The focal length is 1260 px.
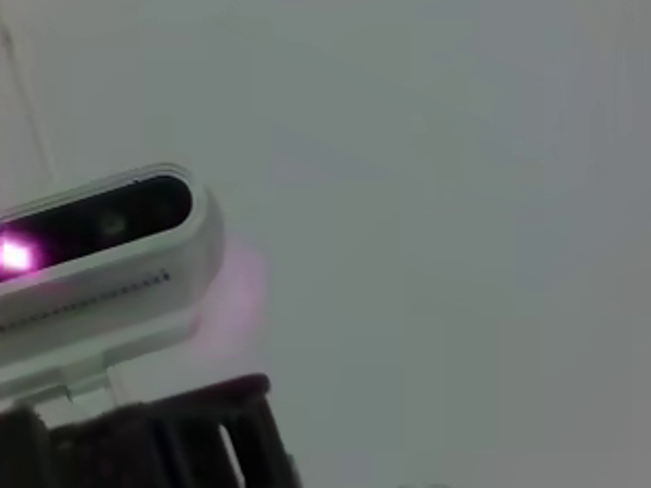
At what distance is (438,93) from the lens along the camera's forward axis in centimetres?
67.4

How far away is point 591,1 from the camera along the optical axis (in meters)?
0.694

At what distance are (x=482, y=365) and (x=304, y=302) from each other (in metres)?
0.101

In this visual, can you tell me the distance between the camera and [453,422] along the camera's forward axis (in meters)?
0.668

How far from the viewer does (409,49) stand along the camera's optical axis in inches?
26.47

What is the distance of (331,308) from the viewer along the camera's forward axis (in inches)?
25.90

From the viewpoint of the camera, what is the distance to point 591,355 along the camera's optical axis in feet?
2.246

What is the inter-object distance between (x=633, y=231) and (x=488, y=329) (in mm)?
97

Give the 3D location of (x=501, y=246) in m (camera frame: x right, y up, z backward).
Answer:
(0.093, -0.001, -0.678)

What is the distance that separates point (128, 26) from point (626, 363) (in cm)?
31.8

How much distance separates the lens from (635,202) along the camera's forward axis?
69.3cm

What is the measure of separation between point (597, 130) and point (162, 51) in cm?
23.7

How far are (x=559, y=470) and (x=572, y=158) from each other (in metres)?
0.167

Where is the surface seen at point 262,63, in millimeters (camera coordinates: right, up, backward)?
(-32, 93, -656)

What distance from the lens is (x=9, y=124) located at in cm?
62.8

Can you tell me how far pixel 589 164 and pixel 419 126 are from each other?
0.314 ft

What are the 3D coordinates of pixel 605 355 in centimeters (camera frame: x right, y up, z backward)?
(15.1, -6.0, -68.6)

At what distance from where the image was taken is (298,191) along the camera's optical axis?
65.7 cm
